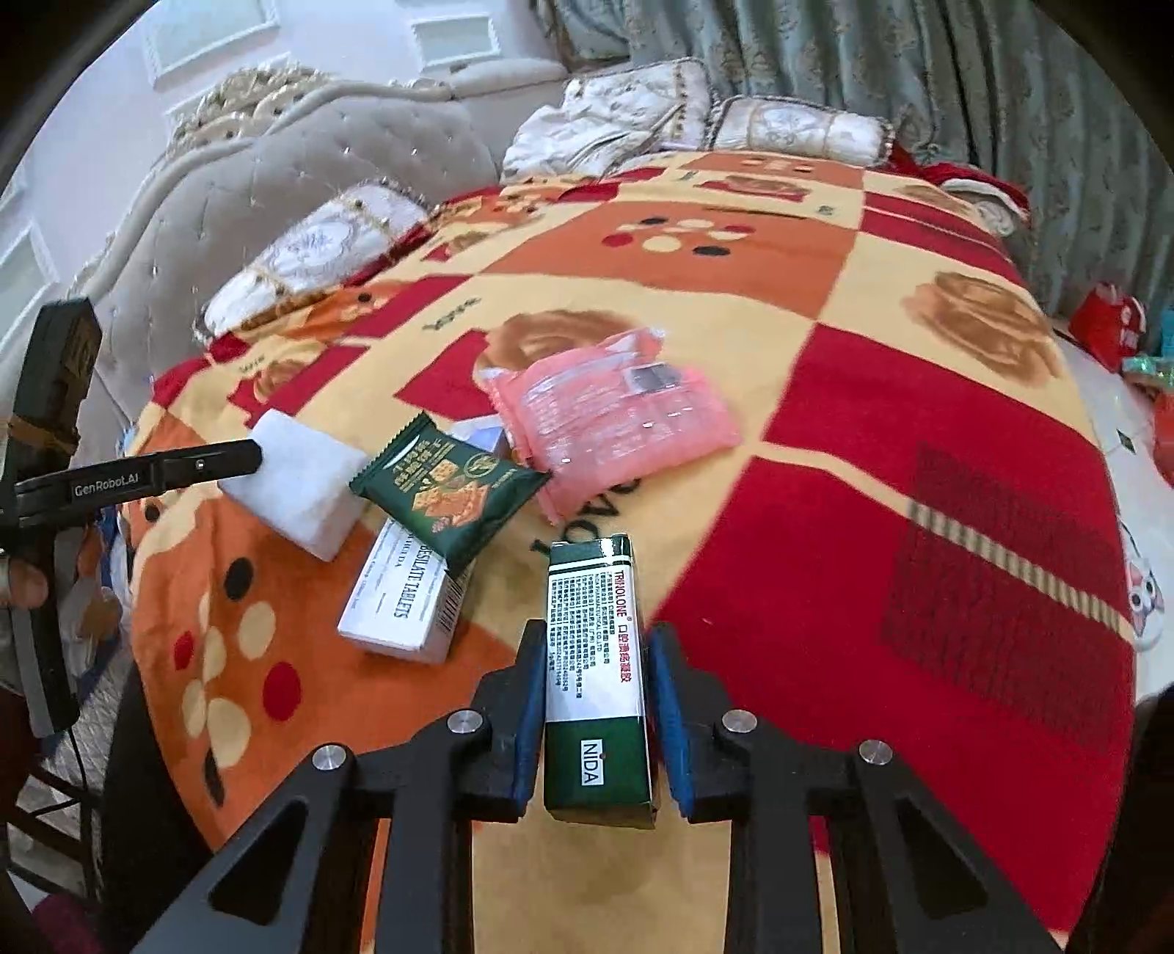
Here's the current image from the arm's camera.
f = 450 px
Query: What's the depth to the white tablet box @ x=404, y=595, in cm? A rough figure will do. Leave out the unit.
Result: 16
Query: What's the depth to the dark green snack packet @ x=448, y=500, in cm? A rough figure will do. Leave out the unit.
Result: 17
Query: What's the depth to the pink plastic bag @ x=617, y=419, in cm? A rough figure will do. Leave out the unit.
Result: 18
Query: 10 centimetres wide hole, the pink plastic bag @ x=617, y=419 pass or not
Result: Yes.
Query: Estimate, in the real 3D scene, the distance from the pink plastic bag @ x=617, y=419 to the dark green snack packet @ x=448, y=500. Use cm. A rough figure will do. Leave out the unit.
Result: 8
